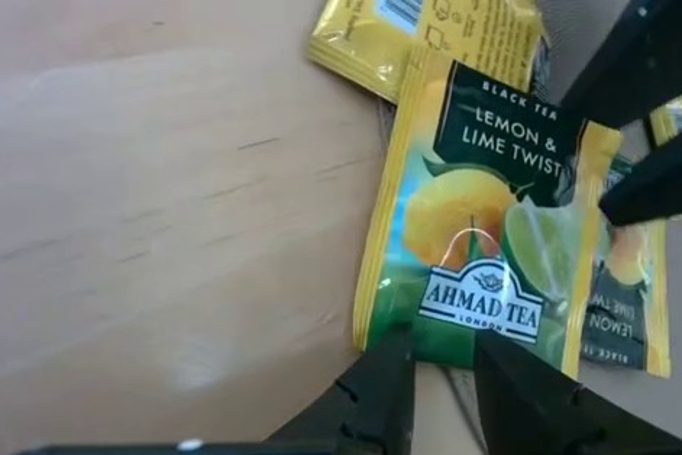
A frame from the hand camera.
(1) Tell the distance of the fingers tips to the yellow lemon-and-lime tea packet @ (480, 238). No need to be exact. Tell me briefly.
Solution: 3 centimeters from the fingertips.
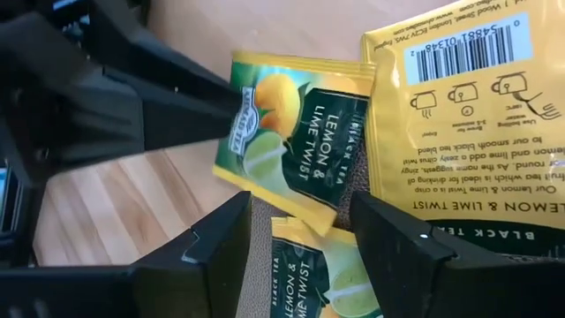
(2) Tell the distance of the fingers tips to the green-and-yellow lemon-lime packet @ (291, 132). No need to be exact. Tell me briefly.
Solution: 3 centimeters from the fingertips.
